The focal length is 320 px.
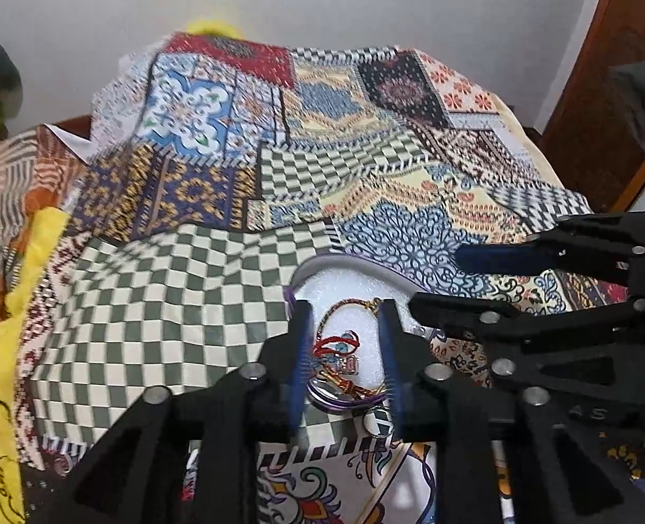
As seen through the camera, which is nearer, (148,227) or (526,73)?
(148,227)

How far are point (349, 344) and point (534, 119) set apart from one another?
235.9 centimetres

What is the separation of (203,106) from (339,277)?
1.026 feet

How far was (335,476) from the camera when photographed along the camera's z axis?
163 millimetres

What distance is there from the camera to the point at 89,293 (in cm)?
20.2

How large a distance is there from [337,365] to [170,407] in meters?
0.125

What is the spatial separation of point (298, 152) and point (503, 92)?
1779 mm

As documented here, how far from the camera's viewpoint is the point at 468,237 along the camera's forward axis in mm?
268

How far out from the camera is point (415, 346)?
9.3cm

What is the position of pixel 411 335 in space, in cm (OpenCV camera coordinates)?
(2.8, 2.4, 9.8)

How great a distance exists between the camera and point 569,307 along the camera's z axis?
0.202 m

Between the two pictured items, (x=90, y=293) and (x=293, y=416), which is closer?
(x=293, y=416)

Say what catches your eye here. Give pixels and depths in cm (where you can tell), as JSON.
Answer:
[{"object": "yellow cloth", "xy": [5, 364]}, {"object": "patchwork bedspread", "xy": [199, 290], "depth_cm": 22.4}]

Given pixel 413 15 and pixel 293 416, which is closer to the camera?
pixel 293 416

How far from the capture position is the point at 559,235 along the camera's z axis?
13.4cm

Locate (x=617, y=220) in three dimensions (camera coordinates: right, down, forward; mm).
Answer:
(154, -17, 116)

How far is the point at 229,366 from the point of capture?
199mm

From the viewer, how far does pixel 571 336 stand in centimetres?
8.5
